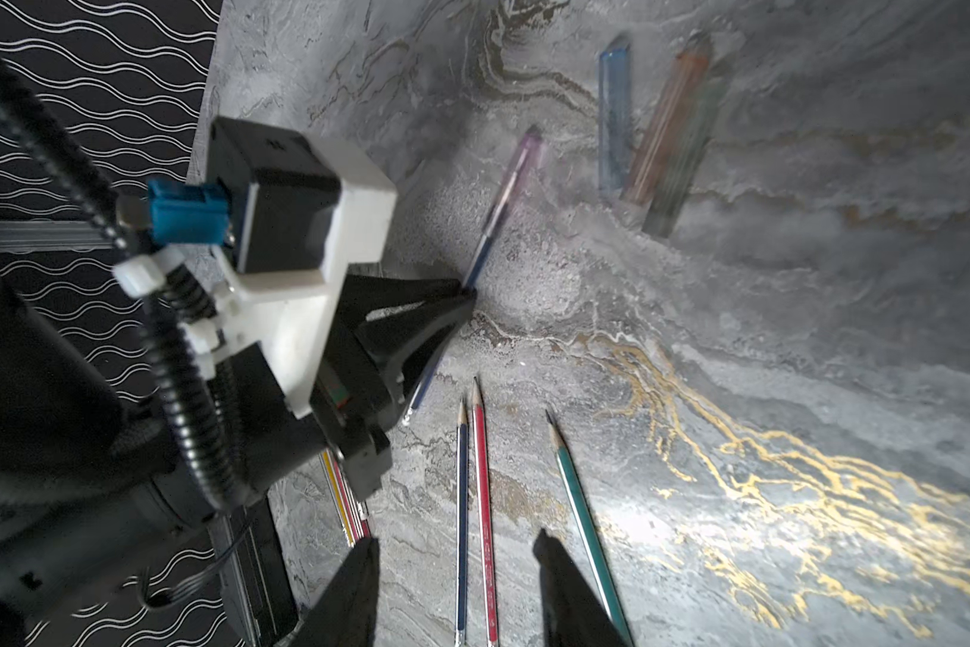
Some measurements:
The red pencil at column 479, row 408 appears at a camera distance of 24.0cm.
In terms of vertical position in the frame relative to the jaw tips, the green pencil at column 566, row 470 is further up.
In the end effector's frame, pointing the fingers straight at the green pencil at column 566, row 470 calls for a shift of 4.9cm right and 5.5cm down.
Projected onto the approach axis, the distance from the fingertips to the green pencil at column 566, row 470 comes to 8.5cm.
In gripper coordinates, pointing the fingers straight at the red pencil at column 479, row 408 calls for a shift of 0.8cm right and 5.6cm down.
